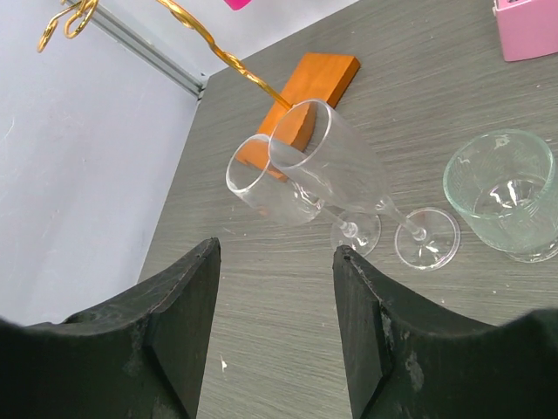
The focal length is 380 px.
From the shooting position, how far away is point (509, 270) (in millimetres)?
322

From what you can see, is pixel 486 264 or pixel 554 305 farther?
pixel 486 264

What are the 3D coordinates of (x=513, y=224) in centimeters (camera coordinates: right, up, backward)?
(15.4, -1.0, -24.5)

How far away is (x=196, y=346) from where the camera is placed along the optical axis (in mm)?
110

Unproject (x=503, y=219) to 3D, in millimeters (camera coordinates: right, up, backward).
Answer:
(145, -7, -241)

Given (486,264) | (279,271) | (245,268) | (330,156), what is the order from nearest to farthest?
(330,156) → (486,264) → (279,271) → (245,268)

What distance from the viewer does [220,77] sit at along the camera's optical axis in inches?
34.53

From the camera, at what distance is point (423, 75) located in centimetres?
47.1

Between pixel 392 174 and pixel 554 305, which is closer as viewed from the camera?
pixel 554 305

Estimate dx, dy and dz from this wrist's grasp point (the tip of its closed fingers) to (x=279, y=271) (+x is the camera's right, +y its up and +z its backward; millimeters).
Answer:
(3, -65, -355)

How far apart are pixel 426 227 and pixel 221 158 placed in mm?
446

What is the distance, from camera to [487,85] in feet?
1.33

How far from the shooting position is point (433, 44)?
47.9cm

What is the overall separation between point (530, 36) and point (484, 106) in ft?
0.24

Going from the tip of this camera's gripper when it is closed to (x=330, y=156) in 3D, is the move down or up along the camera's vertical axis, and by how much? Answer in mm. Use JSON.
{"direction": "up", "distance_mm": 51}

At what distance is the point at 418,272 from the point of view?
0.38 m

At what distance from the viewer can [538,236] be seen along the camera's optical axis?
25.9 cm

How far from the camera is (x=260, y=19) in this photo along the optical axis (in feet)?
2.42

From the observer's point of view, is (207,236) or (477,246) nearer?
(477,246)

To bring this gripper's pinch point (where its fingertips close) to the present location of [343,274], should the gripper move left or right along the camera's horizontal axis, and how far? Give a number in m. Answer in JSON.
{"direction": "right", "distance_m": 0.023}

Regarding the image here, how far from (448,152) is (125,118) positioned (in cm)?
70.0

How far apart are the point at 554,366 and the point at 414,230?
372mm

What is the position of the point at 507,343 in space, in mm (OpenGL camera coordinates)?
(25, -14, -40)

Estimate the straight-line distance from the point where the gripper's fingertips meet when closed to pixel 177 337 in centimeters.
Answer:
6.5

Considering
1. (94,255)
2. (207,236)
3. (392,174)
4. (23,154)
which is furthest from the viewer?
(94,255)

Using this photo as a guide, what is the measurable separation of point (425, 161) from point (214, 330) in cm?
36.5

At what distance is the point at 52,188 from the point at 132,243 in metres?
0.20
